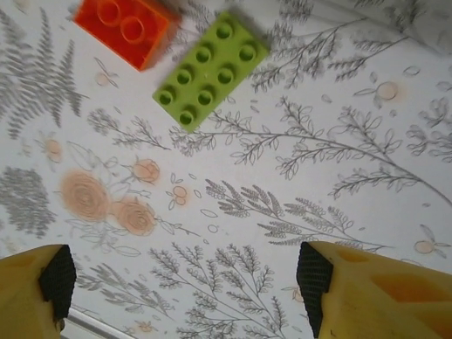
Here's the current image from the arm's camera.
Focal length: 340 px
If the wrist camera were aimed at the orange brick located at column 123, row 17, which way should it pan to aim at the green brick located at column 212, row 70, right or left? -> Right
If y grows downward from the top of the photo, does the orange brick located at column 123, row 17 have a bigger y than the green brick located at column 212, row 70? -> No
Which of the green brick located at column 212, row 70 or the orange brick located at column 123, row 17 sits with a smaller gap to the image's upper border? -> The orange brick
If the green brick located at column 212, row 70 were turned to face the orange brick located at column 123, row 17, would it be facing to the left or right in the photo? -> Left
